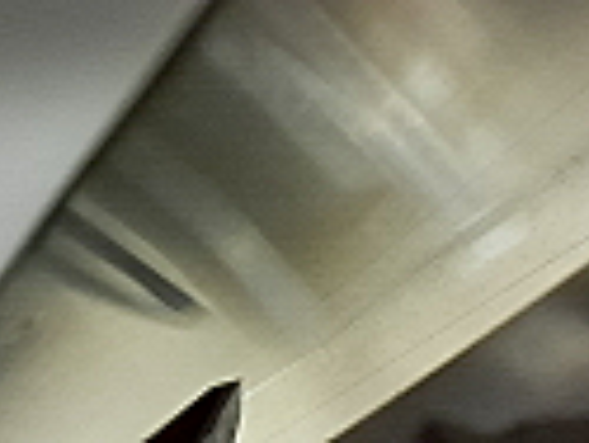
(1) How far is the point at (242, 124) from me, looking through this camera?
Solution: 0.238 m
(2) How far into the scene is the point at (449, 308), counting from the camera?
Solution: 0.820 m
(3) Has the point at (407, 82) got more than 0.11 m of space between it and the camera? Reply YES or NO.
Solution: YES
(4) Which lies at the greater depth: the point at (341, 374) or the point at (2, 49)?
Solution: The point at (341, 374)
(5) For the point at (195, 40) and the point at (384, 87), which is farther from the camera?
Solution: The point at (384, 87)
